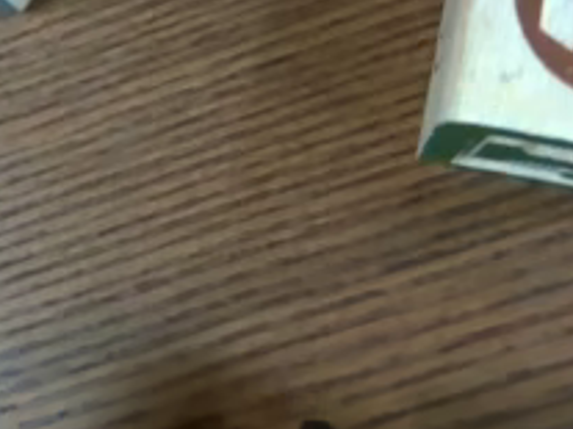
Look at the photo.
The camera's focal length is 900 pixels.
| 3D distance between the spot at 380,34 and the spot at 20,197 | 2.0 in. |
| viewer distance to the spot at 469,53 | 3.4 in. |
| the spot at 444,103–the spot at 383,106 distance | 1.1 in. |
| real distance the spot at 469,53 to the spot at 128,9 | 2.0 in. |
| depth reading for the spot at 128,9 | 4.7 in. |
